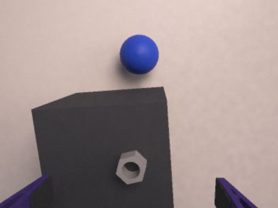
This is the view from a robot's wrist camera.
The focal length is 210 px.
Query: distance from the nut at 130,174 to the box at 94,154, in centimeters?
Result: 3.1cm
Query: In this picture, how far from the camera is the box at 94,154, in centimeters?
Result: 16.2cm
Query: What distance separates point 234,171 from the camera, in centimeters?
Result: 25.0cm
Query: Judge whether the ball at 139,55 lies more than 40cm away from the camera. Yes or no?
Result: no
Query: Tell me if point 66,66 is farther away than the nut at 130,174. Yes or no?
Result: yes
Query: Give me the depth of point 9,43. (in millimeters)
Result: 243mm
